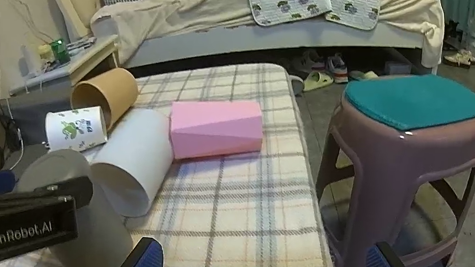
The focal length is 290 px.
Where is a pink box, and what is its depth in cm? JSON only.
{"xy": [203, 128], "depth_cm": 29.5}
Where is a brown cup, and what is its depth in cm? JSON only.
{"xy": [114, 91], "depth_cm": 38.3}
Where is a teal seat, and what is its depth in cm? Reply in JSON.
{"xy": [411, 102], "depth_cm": 49.2}
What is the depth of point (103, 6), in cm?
138.8
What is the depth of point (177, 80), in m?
0.53
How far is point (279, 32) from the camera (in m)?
1.36
